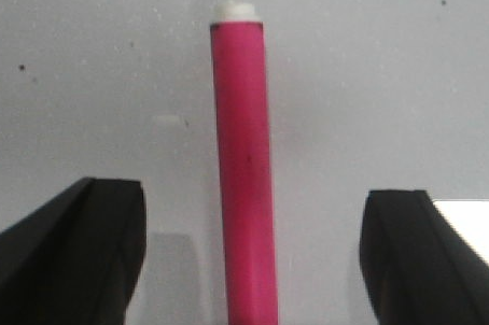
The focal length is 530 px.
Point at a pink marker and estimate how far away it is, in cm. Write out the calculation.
Location: (237, 27)
Edge pixels: (221, 193), (271, 190)
Size in the image = √((271 − 221)² + (193 − 190)²) = 50 px
Real size ≈ 1.5 cm
Depth = focal length × real size ÷ size in the image = 530 × 1.5 ÷ 50 = 15.9 cm
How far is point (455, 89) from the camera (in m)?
0.168
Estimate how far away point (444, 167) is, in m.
0.169
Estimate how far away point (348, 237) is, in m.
0.171
